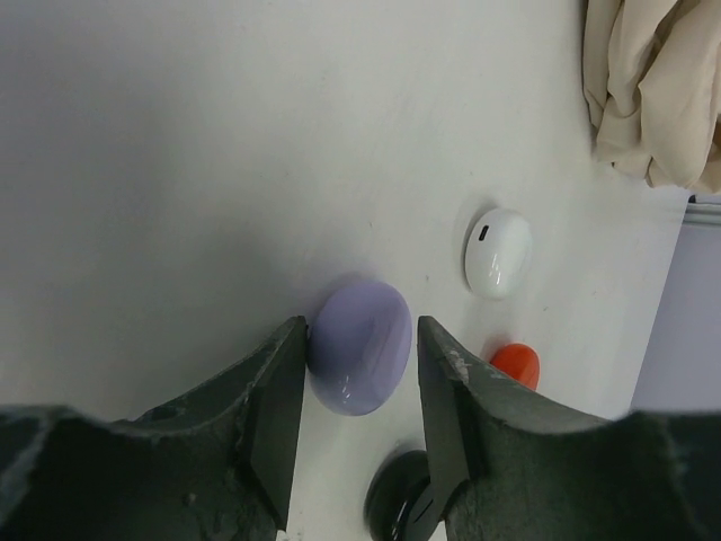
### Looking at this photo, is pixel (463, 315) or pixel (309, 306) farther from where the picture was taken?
pixel (463, 315)

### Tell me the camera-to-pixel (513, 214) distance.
approximately 0.223 m

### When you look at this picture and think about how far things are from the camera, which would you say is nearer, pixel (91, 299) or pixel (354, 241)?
pixel (91, 299)

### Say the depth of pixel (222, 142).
approximately 0.119 m

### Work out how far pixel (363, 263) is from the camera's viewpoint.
approximately 0.169 m

